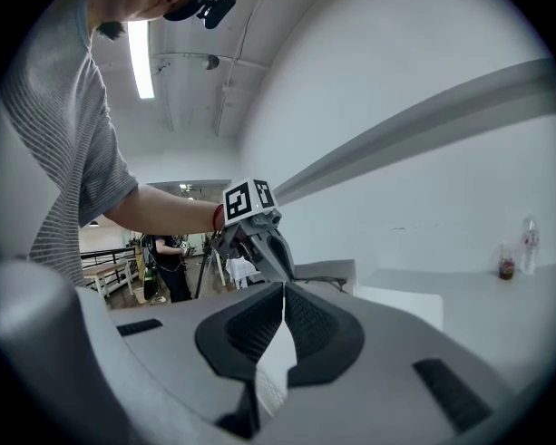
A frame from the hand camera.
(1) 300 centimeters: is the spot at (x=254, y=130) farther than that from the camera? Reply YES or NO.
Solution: NO
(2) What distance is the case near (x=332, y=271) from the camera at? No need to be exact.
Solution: 24 centimeters
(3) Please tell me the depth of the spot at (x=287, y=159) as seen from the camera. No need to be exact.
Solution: 117 centimeters
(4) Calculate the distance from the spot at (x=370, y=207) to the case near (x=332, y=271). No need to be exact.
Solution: 68 centimeters
